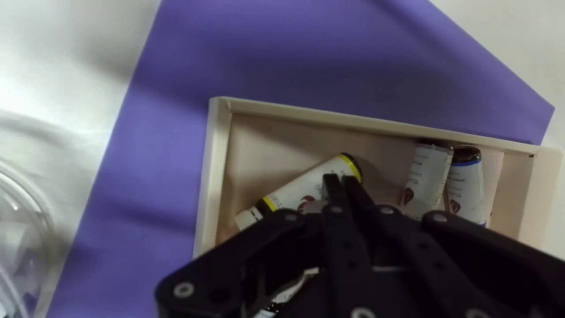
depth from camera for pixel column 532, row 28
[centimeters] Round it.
Around 27 centimeters.

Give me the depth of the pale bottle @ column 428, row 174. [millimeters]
224 millimeters or so.

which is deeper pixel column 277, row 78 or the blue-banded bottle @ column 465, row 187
It's the blue-banded bottle @ column 465, row 187.

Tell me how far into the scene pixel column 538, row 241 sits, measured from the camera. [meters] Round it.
About 0.28 meters.

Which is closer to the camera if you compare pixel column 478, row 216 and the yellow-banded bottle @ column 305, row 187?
The closer one is the yellow-banded bottle @ column 305, row 187.

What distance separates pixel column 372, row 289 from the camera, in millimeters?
77 millimeters.

